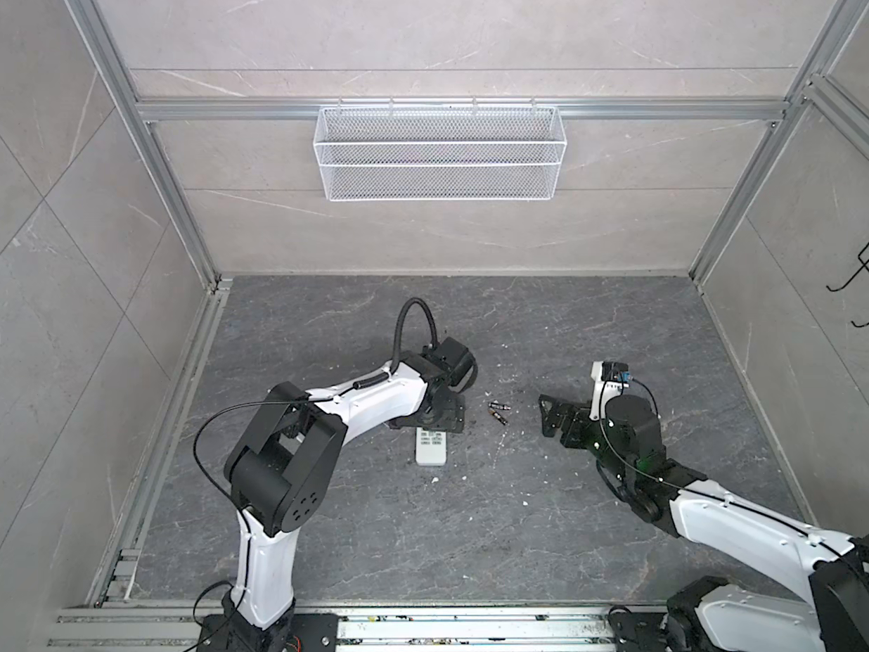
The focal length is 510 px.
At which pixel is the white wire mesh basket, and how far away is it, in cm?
(396, 162), 89.6 cm
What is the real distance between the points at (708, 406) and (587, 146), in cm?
56.6
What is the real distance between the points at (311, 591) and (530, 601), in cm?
34.0
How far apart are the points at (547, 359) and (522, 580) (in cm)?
43.8
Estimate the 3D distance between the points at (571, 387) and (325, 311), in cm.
56.0
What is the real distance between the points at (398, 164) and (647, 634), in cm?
83.5
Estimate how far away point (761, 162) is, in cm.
100.9
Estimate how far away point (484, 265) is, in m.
1.252
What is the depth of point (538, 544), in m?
0.845
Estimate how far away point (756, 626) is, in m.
0.561
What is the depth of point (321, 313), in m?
1.161
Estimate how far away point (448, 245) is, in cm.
120.9
